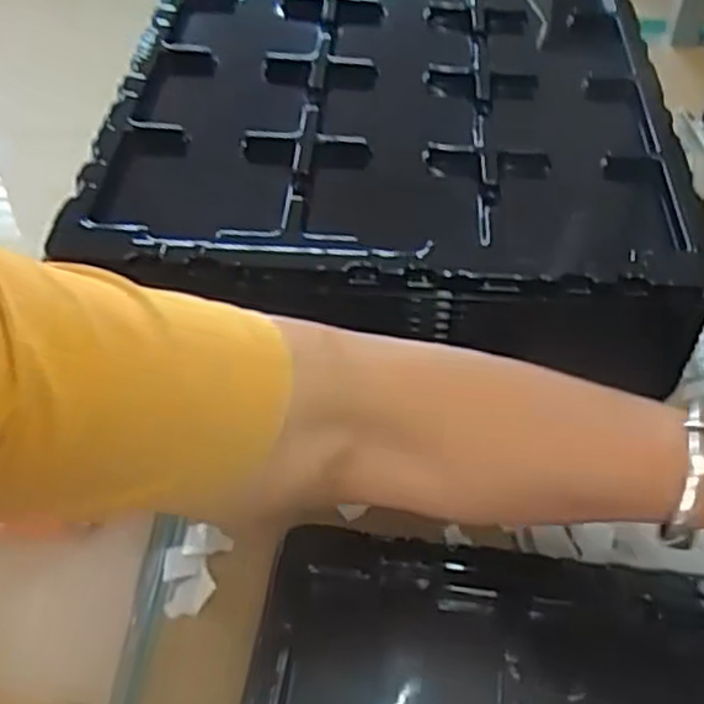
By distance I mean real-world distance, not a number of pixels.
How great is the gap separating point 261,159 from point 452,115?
5.24 inches

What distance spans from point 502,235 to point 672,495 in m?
0.281

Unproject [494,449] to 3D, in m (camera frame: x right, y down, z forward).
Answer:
(0.056, 0.037, 0.321)

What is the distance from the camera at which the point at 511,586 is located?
1.340 feet

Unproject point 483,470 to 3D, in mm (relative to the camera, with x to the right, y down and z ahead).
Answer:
(52, 46, 327)

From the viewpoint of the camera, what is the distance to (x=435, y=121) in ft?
1.686

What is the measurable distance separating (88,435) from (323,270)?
0.160 meters

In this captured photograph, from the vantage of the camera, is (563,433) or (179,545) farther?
(179,545)

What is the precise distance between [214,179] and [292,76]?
0.089m

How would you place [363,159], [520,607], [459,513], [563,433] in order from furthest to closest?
[363,159], [520,607], [459,513], [563,433]

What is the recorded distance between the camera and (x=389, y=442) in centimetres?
33.1

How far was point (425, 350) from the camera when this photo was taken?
0.344 metres

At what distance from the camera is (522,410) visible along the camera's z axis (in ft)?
1.051

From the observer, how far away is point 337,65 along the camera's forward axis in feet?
1.636

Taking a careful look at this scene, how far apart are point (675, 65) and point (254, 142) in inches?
20.95

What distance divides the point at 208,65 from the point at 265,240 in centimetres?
17.1

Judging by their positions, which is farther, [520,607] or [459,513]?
[520,607]

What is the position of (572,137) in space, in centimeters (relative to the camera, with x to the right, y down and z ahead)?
(14.2, -13.8, 50.2)

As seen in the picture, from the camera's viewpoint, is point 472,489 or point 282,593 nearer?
point 472,489

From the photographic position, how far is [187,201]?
477 mm

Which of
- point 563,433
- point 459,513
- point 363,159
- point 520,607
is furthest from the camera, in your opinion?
point 363,159

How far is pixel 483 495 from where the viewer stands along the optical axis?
0.332 metres

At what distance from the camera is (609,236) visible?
533 mm
